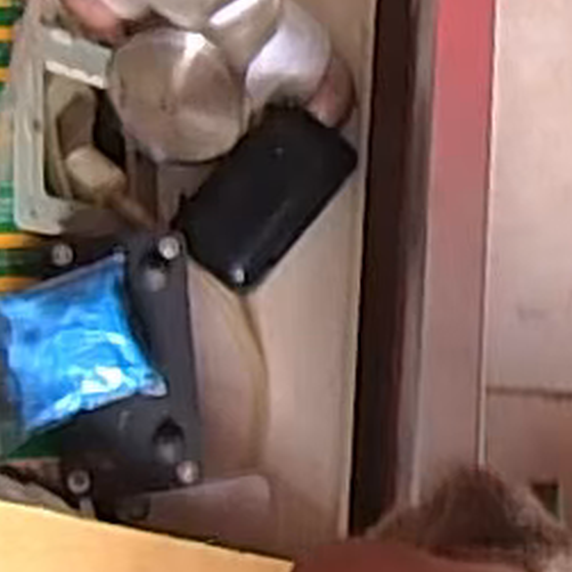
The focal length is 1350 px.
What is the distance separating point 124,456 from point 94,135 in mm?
140

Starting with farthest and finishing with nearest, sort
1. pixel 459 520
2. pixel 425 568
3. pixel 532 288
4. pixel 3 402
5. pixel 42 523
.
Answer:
pixel 532 288 → pixel 3 402 → pixel 42 523 → pixel 459 520 → pixel 425 568

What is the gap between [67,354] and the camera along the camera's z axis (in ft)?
1.60

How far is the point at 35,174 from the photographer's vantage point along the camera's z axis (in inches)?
20.14

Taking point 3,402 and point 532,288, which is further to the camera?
point 532,288

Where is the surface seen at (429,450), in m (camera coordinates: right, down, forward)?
(0.042, 0.048, 0.396)

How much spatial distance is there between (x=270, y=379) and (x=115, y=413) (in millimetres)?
74

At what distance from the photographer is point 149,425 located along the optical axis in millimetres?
507

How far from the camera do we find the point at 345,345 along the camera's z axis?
556mm

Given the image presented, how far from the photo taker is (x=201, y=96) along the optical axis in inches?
21.83

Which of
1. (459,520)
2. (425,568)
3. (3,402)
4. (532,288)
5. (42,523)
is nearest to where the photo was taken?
(425,568)

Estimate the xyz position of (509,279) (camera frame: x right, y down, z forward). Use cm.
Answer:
(11.4, -0.4, 69.3)

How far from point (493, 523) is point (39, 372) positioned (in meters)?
0.20

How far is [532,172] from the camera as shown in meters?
0.71

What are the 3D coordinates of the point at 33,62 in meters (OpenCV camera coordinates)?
(-0.097, -0.086, 0.516)

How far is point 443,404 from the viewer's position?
40.0 centimetres

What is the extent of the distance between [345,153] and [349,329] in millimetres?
72

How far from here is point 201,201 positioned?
0.54m

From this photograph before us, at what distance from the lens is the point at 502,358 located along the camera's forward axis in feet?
2.25

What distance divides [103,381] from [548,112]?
1.068 feet

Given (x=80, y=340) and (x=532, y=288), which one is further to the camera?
(x=532, y=288)

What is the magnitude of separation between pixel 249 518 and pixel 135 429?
0.183ft

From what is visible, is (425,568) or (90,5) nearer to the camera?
(425,568)
